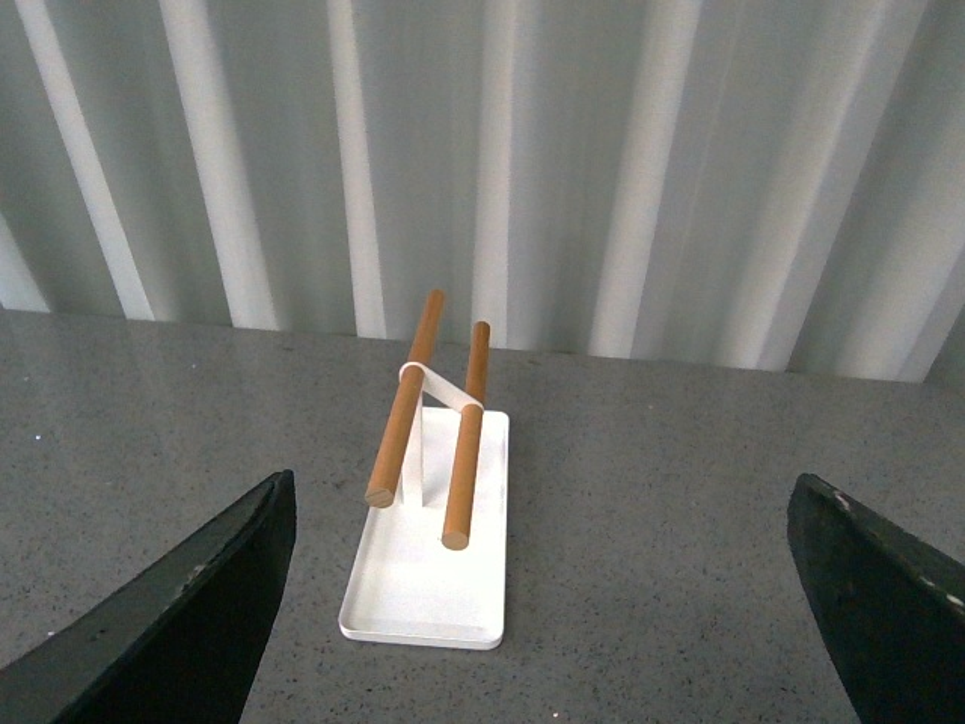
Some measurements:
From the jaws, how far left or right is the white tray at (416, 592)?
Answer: 2.1in left or so.
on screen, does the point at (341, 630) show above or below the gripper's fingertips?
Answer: In the camera image, the point at (341, 630) is below the gripper's fingertips.
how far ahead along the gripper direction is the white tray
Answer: Something like 8.1in.
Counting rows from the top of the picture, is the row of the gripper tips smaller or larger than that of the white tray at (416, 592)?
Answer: The row number is smaller for the gripper tips.
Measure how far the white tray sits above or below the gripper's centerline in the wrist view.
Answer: That's 10.7in down, gripper frame.
